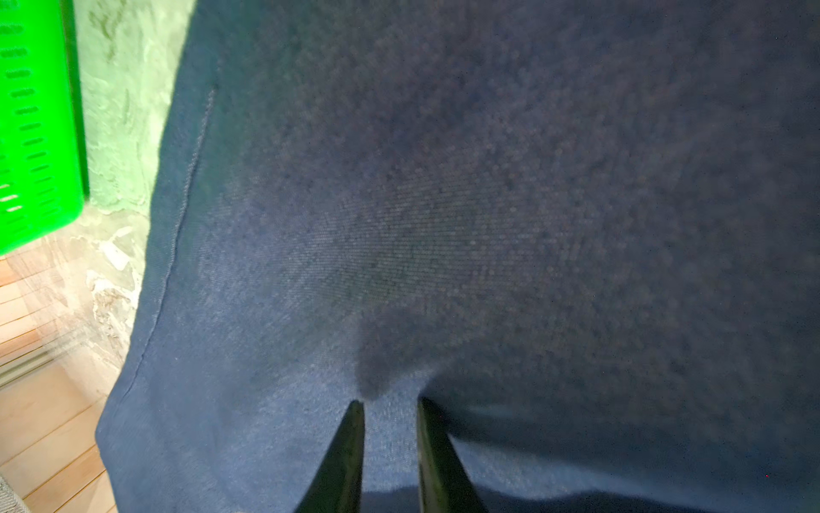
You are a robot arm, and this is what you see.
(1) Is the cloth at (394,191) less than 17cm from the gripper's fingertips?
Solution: Yes.
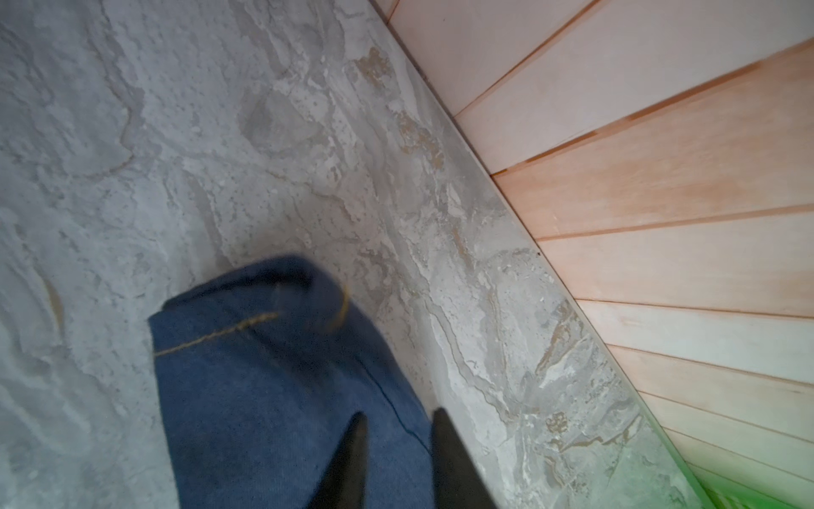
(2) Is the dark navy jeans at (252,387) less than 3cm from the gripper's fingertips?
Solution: No.
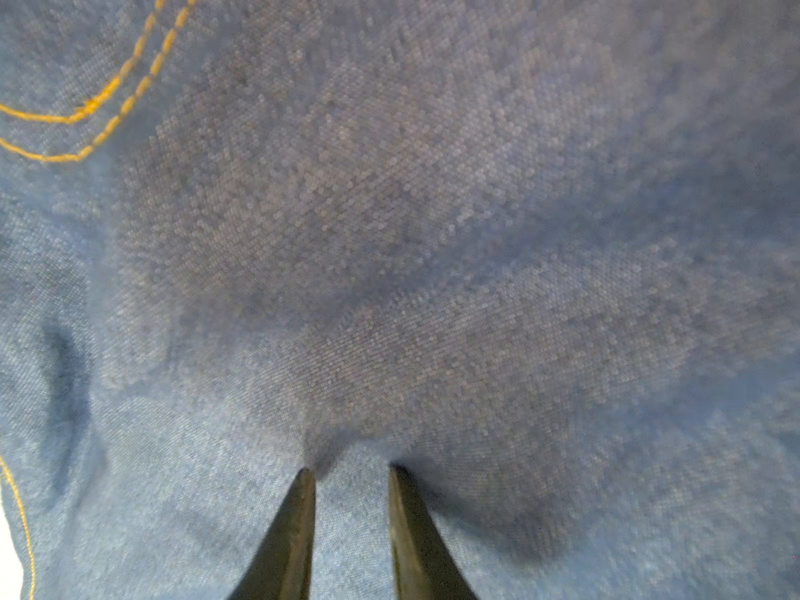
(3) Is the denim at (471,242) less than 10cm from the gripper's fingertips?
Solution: Yes.
